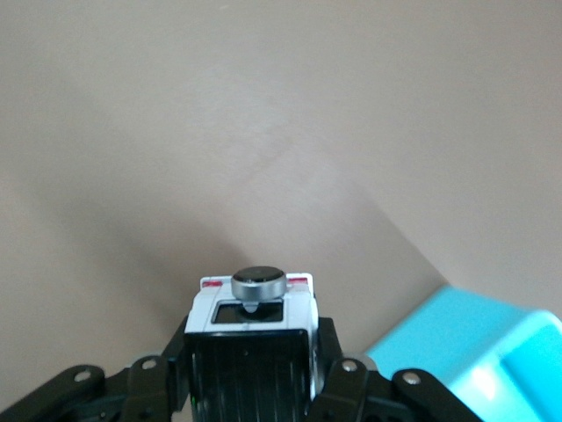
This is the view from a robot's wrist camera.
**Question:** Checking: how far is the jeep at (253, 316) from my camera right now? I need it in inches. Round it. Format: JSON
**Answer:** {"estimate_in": 5}

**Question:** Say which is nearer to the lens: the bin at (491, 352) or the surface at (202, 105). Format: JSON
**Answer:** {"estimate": "bin at (491, 352)"}

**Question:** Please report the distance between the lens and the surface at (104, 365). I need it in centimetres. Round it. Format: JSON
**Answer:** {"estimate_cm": 28}

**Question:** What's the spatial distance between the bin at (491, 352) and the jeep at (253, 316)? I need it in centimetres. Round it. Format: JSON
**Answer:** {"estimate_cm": 19}

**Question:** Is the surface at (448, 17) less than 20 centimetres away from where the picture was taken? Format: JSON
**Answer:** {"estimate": false}

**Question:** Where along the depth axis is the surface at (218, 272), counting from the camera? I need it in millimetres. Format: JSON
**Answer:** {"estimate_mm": 291}

